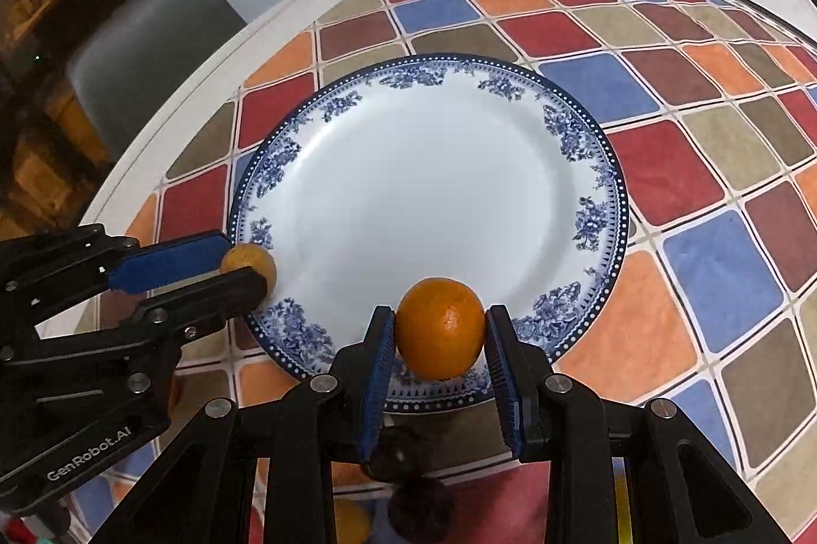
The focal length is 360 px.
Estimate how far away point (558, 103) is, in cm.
20.0
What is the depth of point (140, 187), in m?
0.240
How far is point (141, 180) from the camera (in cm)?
24.6
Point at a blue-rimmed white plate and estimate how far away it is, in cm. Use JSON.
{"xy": [462, 167], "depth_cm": 19.7}
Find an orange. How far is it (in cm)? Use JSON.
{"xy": [439, 317], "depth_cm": 10.7}
